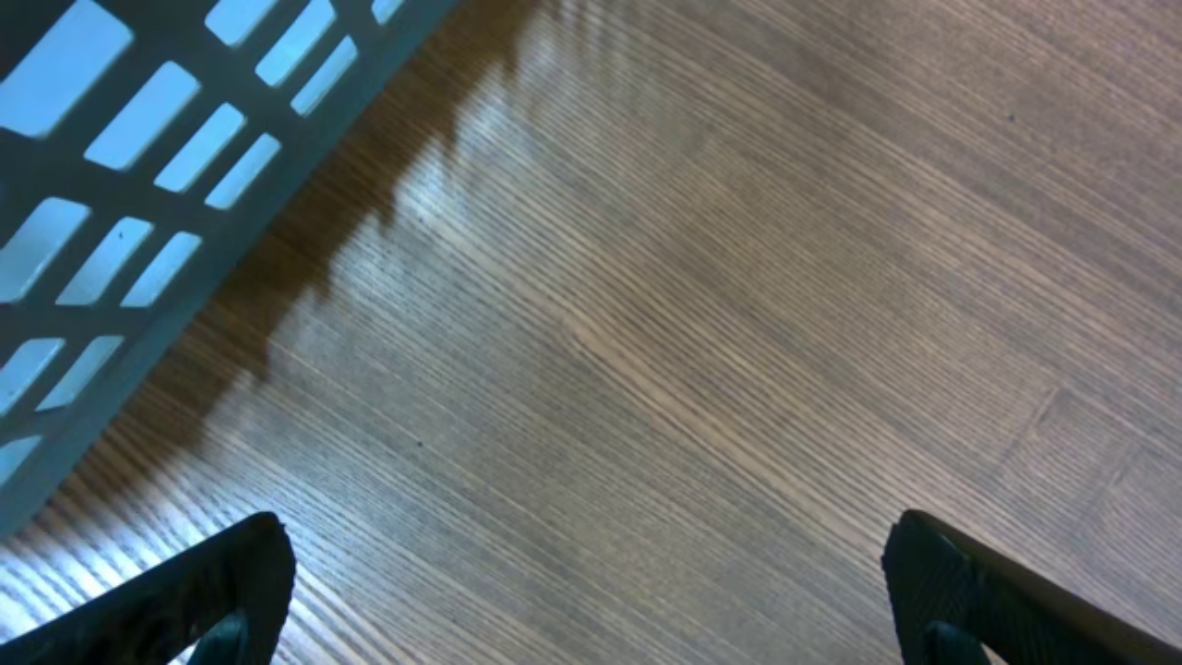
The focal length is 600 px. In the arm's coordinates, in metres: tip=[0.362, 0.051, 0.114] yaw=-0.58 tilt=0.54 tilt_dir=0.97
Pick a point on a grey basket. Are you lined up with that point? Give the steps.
Grey basket: pixel (181, 102)
Going straight down, the gripper lands at: (586, 456)
Error right in the picture: about -0.097 m
Error up in the picture: about 0.091 m
Picture right, in the arm's axes = (cos(yaw), sin(yaw)) = (cos(-0.58), sin(-0.58)) = (0.836, -0.548)
Picture up, in the arm's axes = (-sin(yaw), cos(yaw)) = (0.548, 0.836)
Move = error right * picture right + error up * picture up = -0.097 * (0.836, -0.548) + 0.091 * (0.548, 0.836) = (-0.031, 0.129) m
Goal = tip + move = (0.362, 0.051) + (-0.031, 0.129) = (0.331, 0.180) m
Distance to move = sqrt((-0.031)^2 + 0.129^2) = 0.133 m
Lined up (within 0.02 m)? 0.133 >= 0.02, so no
